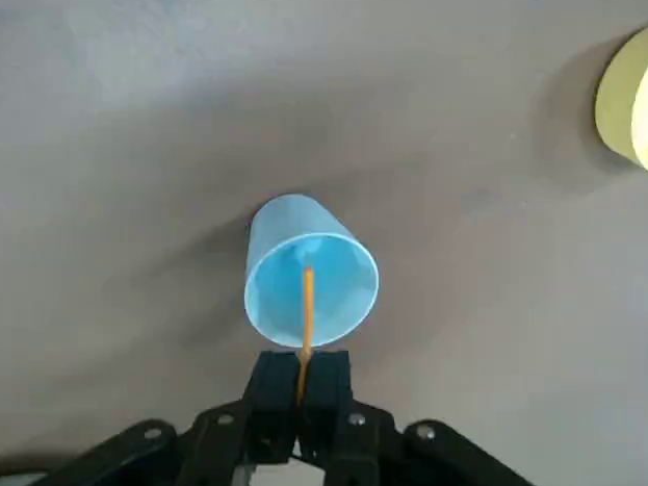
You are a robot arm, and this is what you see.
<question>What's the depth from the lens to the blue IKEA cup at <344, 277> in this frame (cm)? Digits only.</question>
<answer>25.9</answer>
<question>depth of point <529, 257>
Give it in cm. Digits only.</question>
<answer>35.7</answer>
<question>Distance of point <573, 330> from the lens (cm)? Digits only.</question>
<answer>40.9</answer>
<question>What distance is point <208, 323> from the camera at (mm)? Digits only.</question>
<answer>307</answer>
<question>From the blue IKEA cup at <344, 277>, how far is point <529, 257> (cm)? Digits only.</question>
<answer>19.8</answer>
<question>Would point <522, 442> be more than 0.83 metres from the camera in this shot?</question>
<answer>no</answer>
